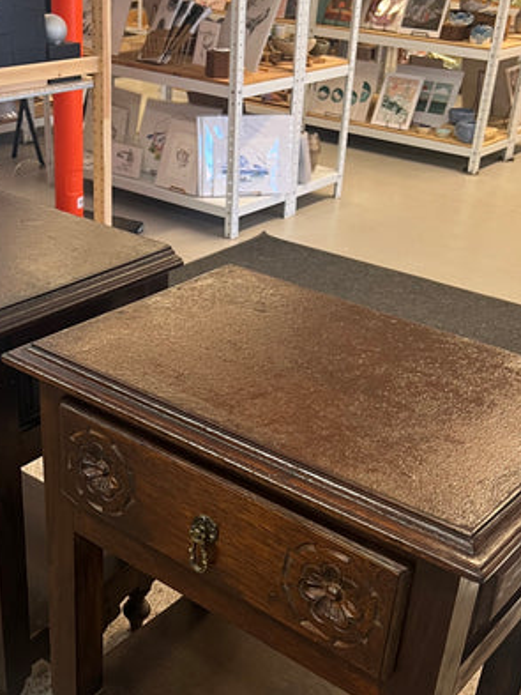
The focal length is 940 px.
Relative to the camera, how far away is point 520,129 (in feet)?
17.4

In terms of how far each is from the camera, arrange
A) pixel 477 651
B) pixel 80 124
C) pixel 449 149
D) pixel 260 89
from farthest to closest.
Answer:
pixel 449 149 > pixel 260 89 > pixel 80 124 > pixel 477 651

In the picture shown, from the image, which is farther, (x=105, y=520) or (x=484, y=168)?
(x=484, y=168)

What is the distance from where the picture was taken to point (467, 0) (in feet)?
16.2

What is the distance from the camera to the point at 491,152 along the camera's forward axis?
5.23 meters

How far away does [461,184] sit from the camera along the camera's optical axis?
4837mm

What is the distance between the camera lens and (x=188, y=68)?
3916mm

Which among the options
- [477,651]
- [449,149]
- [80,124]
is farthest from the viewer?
[449,149]

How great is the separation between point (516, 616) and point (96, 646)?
57 cm

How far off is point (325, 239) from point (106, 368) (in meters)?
2.93

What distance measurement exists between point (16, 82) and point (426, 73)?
3061 millimetres

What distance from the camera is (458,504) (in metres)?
0.85

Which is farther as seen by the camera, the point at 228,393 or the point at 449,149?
the point at 449,149

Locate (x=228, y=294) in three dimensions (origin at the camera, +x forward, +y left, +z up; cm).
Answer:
(129, 4, 7)

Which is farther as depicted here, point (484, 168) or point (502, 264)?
point (484, 168)

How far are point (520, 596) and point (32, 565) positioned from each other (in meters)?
0.84

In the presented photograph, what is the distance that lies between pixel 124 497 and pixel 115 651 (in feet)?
1.47

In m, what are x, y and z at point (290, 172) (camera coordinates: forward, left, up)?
(4.09, -0.12, 0.74)

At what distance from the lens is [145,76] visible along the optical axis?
3.95 m

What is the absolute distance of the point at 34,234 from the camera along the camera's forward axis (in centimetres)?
144

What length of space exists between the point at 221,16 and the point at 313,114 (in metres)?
1.25

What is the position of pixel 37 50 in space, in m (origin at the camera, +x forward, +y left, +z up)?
(2.69, 0.63, 0.84)

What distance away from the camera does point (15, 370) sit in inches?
48.9
